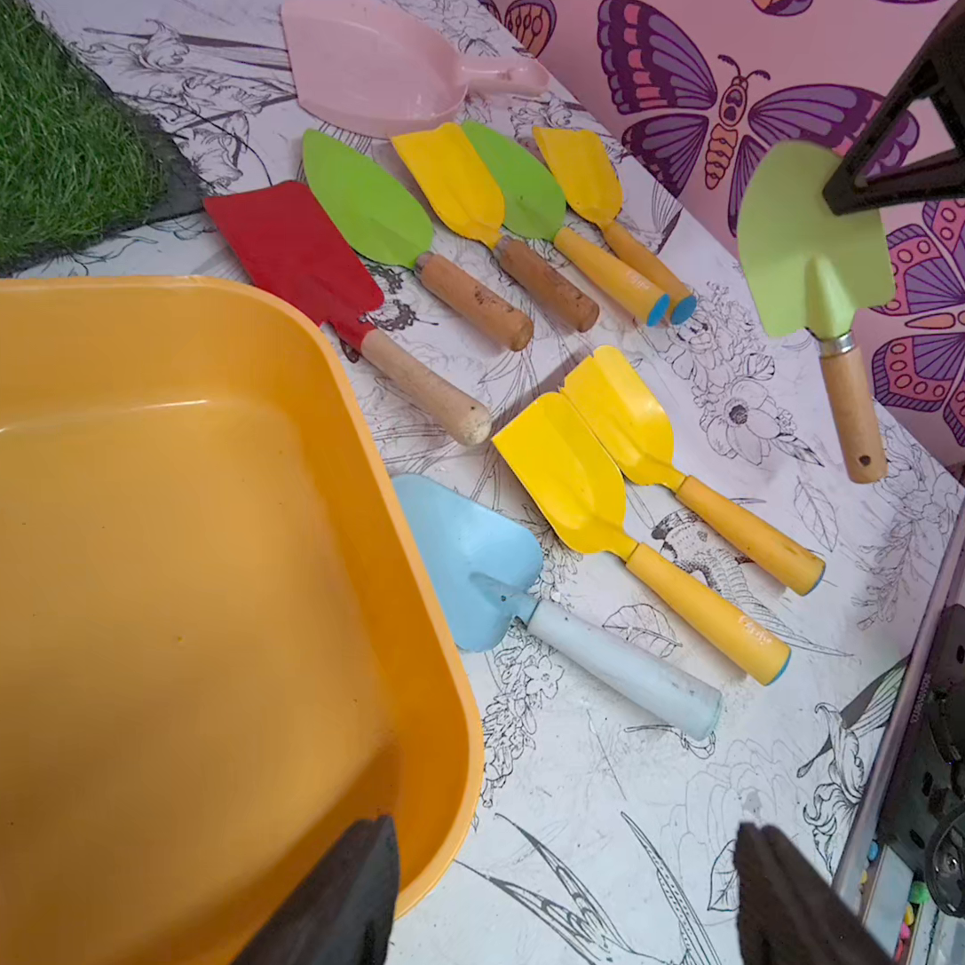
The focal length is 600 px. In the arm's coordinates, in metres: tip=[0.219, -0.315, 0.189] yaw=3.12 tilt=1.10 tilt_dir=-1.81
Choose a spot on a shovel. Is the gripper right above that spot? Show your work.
Shovel: at (813, 256)
Where the gripper would land: (391, 909)
Gap right in the image ~ 0.154 m
Gap up in the image ~ 0.276 m
Image right, in the arm's axes = (cos(yaw), sin(yaw)) = (cos(3.12), sin(3.12)) = (-1.000, 0.022)
Image up, in the arm's axes = (-sin(yaw), cos(yaw)) = (-0.022, -1.000)
Move = gap right * image right + gap up * image up = 0.154 * (-1.000, 0.022) + 0.276 * (-0.022, -1.000) = (-0.160, -0.273) m
New position = tip + move = (0.219, -0.315) + (-0.160, -0.273) = (0.059, -0.588) m
Length of the move = sqrt((-0.160)**2 + (-0.273)**2) = 0.316 m
Lined up (within 0.02 m)? 0.316 >= 0.02, so no
